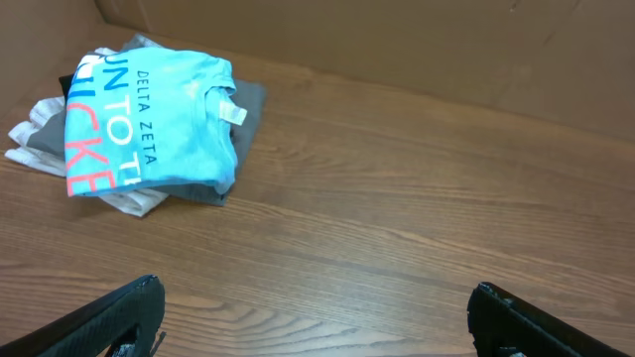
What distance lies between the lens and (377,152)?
62.7cm

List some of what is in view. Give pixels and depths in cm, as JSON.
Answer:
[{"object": "brown wall", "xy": [397, 40], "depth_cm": 65.5}]

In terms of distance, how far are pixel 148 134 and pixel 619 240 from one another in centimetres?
82.3

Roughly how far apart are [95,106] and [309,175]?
1.077 feet

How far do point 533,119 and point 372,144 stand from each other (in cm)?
43.0

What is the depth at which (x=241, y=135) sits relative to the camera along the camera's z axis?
57.9 centimetres

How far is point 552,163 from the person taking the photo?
68.6cm

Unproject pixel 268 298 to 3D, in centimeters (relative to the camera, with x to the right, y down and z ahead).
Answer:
(-7.0, 16.4, 44.3)

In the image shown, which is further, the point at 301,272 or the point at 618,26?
the point at 618,26

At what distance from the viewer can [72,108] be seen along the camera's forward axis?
0.422 meters

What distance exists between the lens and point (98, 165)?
415 millimetres

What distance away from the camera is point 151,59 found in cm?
47.9

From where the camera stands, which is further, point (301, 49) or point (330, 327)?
point (301, 49)

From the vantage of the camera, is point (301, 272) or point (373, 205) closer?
point (301, 272)

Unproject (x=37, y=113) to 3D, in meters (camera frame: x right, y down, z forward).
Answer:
(-0.435, -0.102, 0.492)

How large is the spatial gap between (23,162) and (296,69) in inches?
20.45

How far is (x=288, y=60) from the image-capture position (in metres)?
0.734

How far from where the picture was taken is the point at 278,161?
0.578 metres
